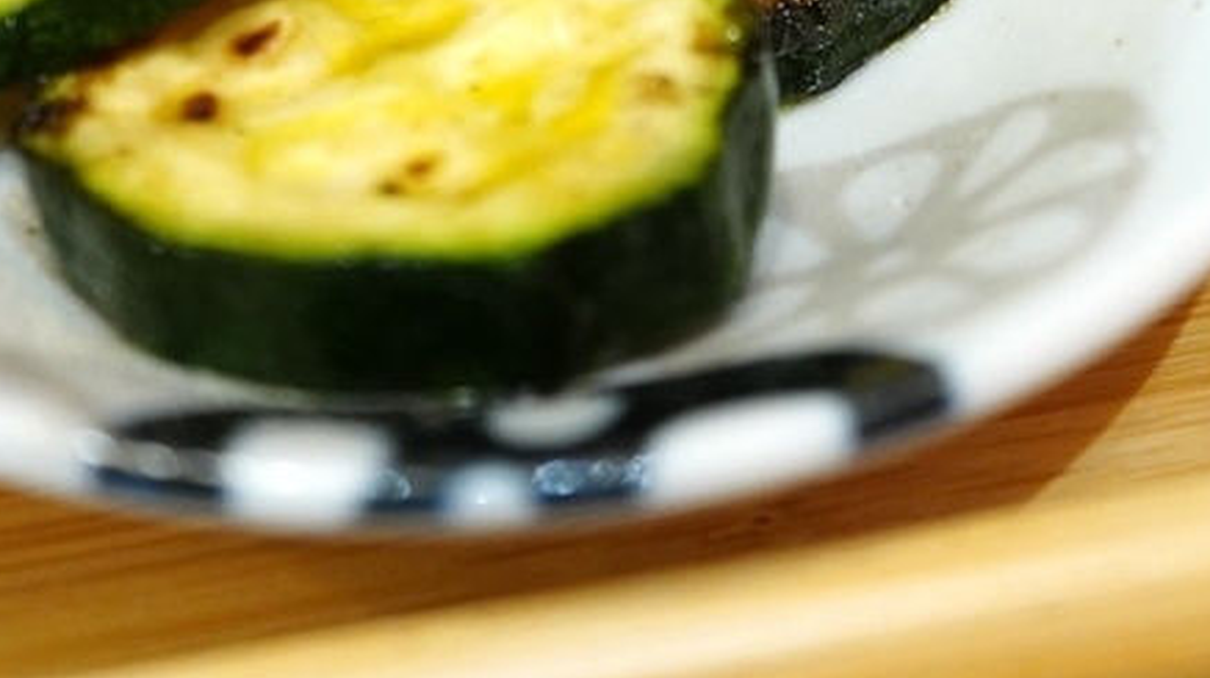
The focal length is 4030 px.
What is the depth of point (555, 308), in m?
0.217
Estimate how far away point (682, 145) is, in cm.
22.3
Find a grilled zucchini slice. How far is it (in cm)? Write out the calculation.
Location: (427, 139)
Endpoints: (42, 225), (762, 62)
Span in pixels = √((762 − 42)² + (225 − 62)²) = 738 px
True span ≈ 4.2 cm
Distance from the camera = focal length × true span ÷ span in pixels = 4030 × 4.2 ÷ 738 = 22.9 cm
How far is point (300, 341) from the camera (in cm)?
21.8
